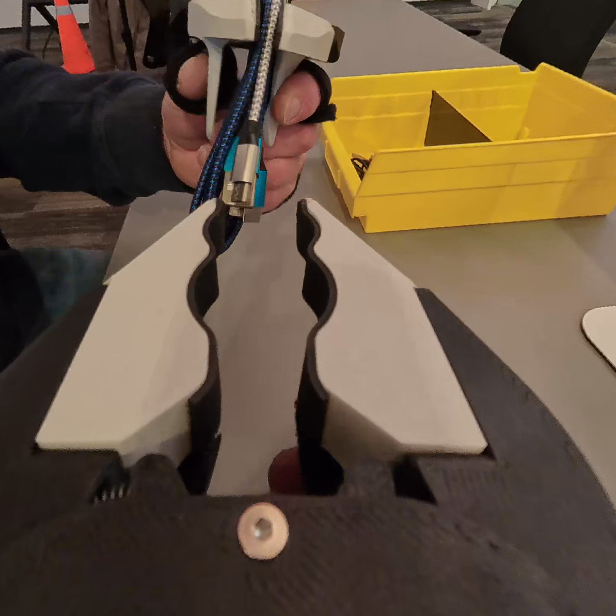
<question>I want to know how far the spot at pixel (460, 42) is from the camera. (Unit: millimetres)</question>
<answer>Along the camera's viewing axis, the spot at pixel (460, 42) is 1020 millimetres out.</answer>
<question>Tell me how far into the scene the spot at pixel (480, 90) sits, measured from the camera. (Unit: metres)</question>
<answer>Measured from the camera, the spot at pixel (480, 90) is 0.539 metres away.</answer>
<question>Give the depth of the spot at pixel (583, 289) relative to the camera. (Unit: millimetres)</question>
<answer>The z-distance from the camera to the spot at pixel (583, 289) is 399 millimetres.</answer>
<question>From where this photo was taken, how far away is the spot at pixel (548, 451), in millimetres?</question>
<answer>From the lens, the spot at pixel (548, 451) is about 71 millimetres away.</answer>
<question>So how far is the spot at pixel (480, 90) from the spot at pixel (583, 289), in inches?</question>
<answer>The real-world distance between the spot at pixel (480, 90) and the spot at pixel (583, 289) is approximately 12.0 inches.</answer>
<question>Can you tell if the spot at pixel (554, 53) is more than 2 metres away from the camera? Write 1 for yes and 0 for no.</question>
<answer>0</answer>
